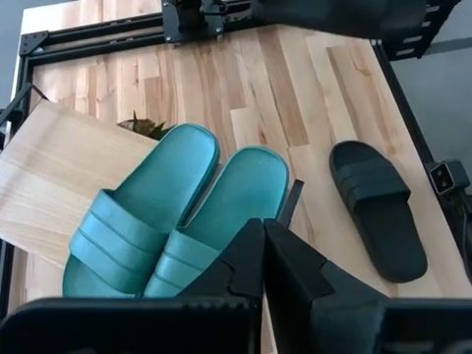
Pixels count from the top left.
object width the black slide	3.6 inches
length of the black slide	9.2 inches
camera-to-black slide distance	18.8 inches
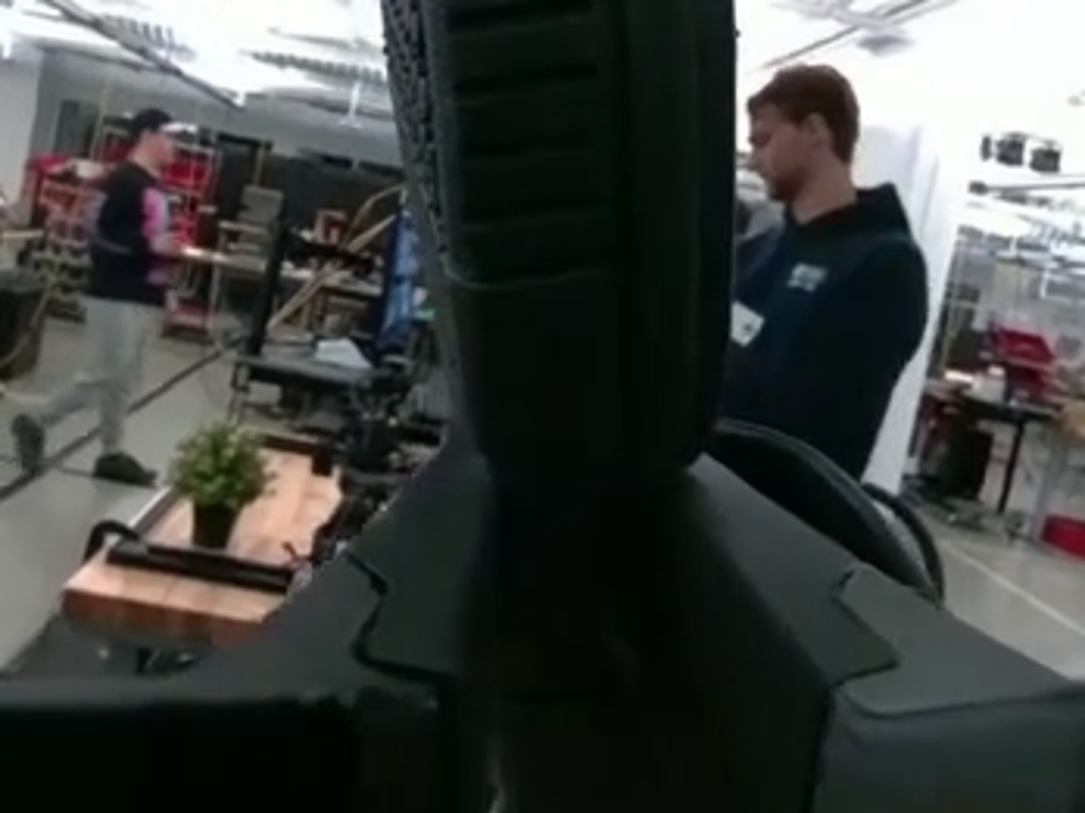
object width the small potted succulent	6.3 inches
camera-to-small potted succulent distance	71.2 inches
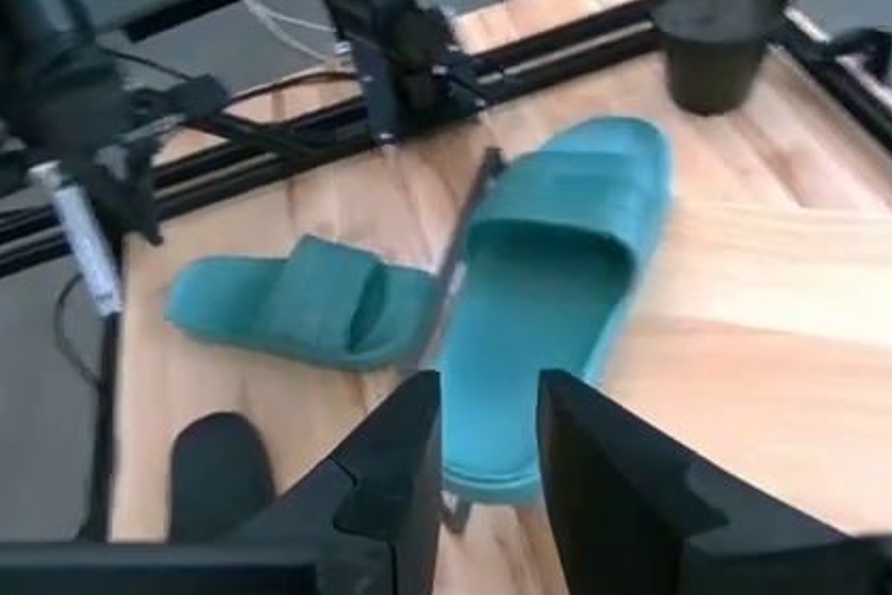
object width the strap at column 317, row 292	2.9 inches
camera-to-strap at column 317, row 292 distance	22.7 inches
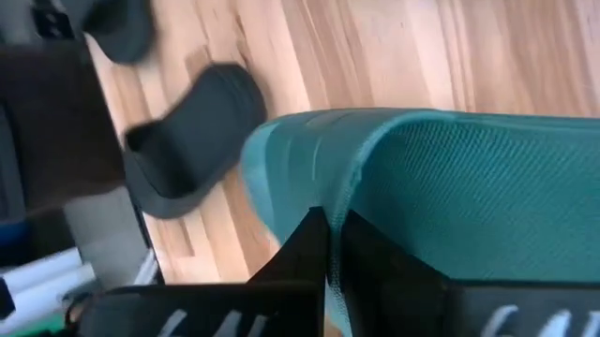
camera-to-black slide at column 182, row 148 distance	11.6 inches
